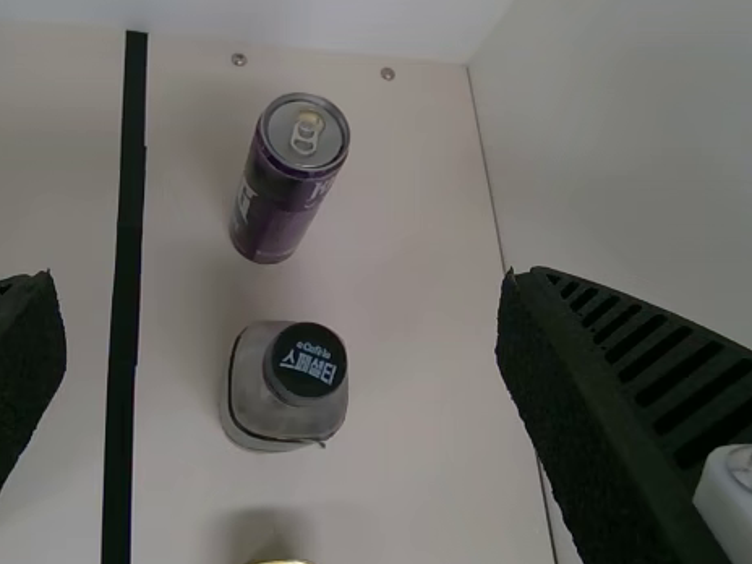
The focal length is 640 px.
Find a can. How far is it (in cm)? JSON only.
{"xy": [302, 135], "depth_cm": 37.5}
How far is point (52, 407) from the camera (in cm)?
42.4
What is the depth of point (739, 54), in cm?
34.2
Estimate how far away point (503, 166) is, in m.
0.567
